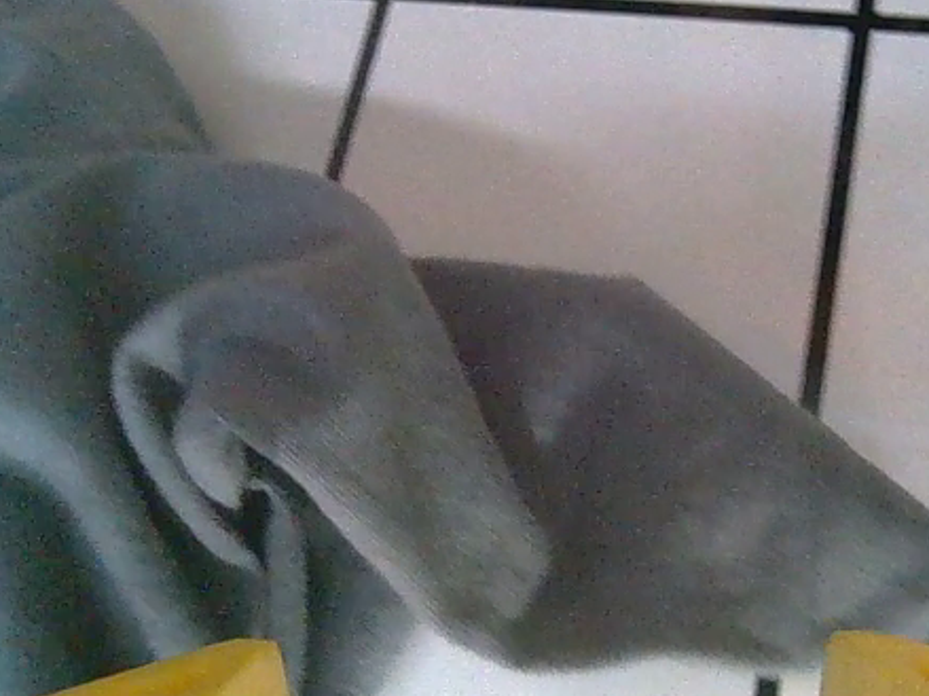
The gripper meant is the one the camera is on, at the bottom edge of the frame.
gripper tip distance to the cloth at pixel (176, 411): 69 mm
